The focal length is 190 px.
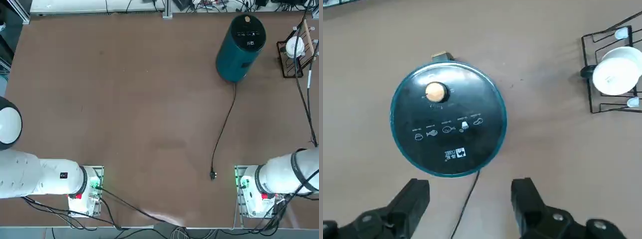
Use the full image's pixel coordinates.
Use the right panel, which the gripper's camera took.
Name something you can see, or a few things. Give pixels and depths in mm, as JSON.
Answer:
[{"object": "knob", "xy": [435, 92], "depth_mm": 314}]

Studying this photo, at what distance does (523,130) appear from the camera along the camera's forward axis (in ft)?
1.965

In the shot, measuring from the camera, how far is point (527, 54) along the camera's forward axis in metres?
0.565

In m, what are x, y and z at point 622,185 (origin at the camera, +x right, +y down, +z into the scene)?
(0.441, 0.202, 0.607)

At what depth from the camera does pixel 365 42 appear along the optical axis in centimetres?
58.5

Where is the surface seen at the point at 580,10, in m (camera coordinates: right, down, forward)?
(0.272, -0.315, 0.540)

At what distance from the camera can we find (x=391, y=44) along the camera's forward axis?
1.910 ft

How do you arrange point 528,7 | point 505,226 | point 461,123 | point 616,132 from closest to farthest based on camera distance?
point 461,123
point 528,7
point 616,132
point 505,226

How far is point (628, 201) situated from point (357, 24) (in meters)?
1.010

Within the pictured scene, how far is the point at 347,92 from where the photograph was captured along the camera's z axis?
0.612 metres

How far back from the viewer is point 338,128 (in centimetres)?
63.1

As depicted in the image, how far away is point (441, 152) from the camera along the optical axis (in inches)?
13.72

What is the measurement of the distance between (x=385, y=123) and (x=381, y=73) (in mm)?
156

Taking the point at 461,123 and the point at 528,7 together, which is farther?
the point at 528,7

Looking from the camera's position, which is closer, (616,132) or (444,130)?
(444,130)

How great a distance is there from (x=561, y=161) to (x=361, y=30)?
0.735m

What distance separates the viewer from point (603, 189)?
61.2 centimetres

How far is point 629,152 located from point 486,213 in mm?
492
